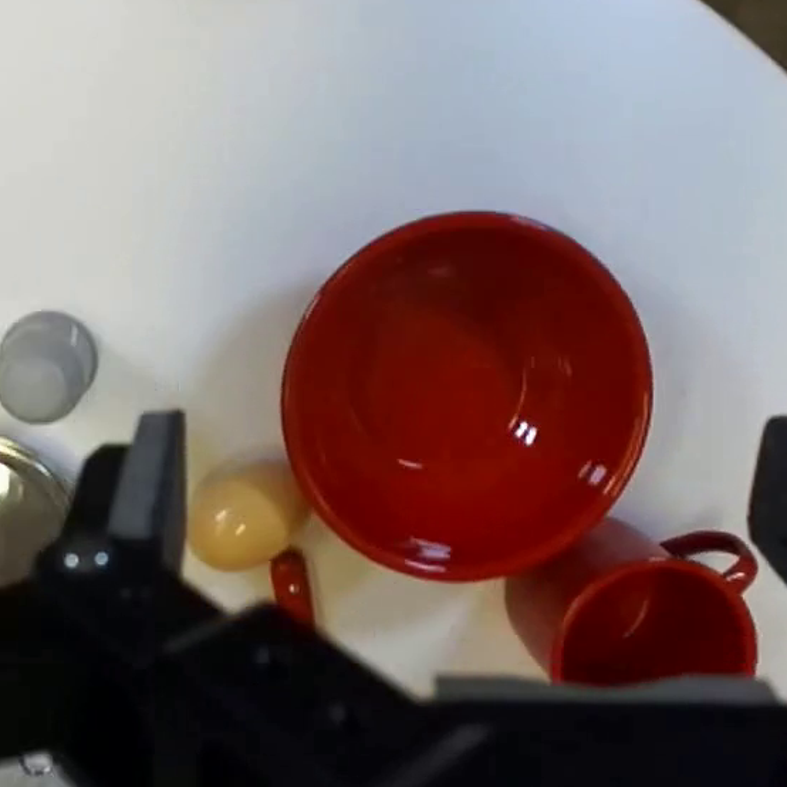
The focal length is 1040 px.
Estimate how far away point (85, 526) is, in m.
0.129
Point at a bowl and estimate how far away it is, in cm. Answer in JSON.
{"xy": [468, 378], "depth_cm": 50.8}
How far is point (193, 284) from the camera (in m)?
0.497
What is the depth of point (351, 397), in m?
0.503
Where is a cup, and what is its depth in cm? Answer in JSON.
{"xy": [625, 612], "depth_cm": 52.0}
